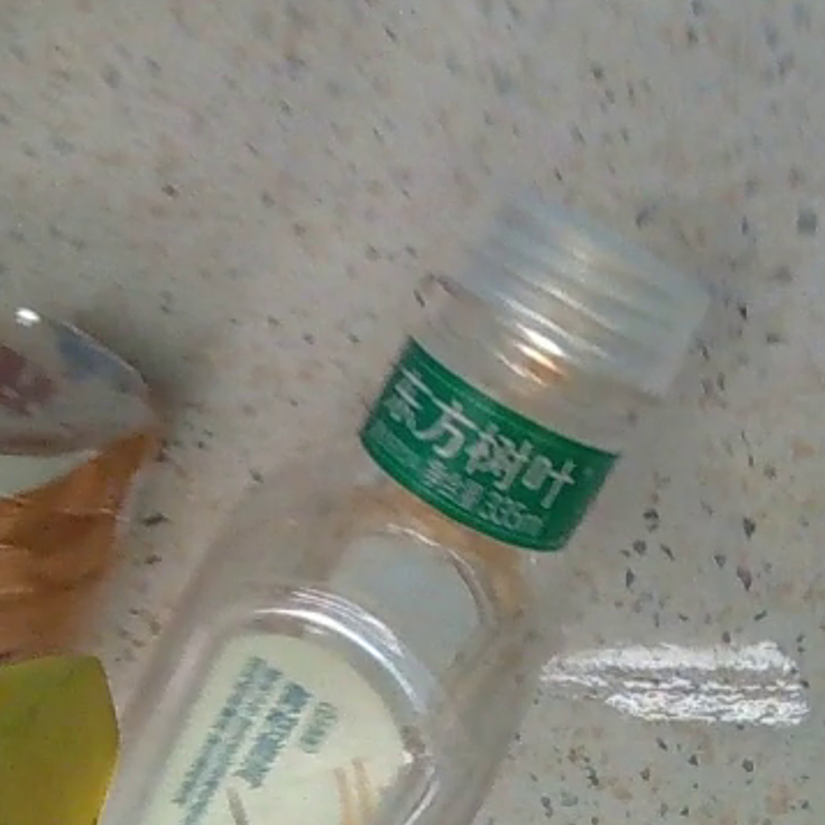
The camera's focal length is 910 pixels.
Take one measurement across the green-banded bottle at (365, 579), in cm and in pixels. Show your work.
True size: about 7.1 cm
Opposite edges: (235, 518), (542, 662)
Size in pixels = sqrt((542 - 235)^2 + (662 - 518)^2) = 339 px
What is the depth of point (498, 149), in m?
0.174
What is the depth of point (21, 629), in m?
0.157
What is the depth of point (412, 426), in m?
0.135
